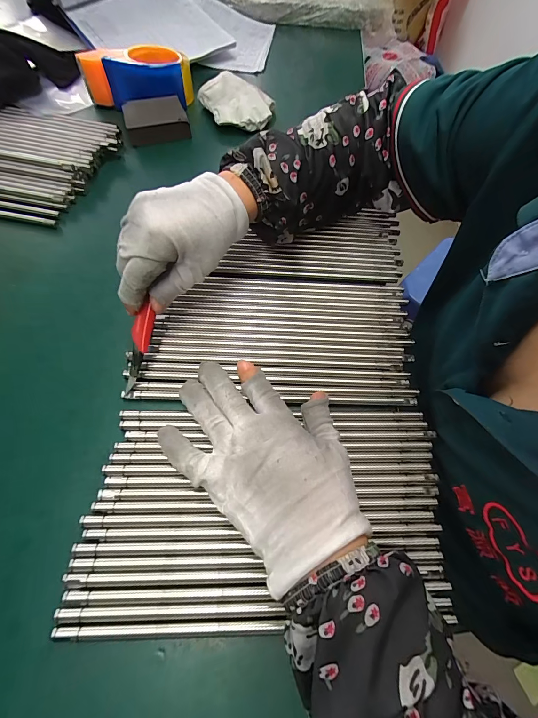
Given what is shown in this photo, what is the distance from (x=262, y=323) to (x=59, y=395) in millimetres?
182

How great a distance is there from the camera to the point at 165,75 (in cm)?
41.5

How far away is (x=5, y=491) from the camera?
251 millimetres

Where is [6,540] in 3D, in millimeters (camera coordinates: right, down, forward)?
(-176, 119, 237)

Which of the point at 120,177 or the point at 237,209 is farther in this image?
the point at 120,177

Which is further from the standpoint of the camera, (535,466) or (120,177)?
(120,177)

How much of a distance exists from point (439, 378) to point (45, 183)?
0.462m

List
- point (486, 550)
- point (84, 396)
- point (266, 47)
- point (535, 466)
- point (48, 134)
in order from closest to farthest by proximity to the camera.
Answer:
point (535, 466)
point (486, 550)
point (84, 396)
point (48, 134)
point (266, 47)

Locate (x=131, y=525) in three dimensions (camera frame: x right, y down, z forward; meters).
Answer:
(-0.093, 0.111, 0.236)

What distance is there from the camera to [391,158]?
0.889 feet

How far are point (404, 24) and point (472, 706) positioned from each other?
229.6 centimetres

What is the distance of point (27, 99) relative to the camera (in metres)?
0.446

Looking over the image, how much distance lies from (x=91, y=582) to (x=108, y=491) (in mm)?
52

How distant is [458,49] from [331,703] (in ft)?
7.355

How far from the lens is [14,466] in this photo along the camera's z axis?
0.846ft

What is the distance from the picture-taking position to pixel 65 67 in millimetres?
484

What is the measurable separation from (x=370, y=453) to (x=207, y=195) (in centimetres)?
23.5

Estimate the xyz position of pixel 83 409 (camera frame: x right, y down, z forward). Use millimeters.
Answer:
(-152, 38, 275)

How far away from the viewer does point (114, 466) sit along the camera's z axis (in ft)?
0.824

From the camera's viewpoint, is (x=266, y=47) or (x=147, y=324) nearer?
(x=147, y=324)

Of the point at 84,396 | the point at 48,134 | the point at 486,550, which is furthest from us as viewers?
the point at 48,134

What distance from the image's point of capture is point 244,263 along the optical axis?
0.335m

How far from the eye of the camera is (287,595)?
18.8 cm
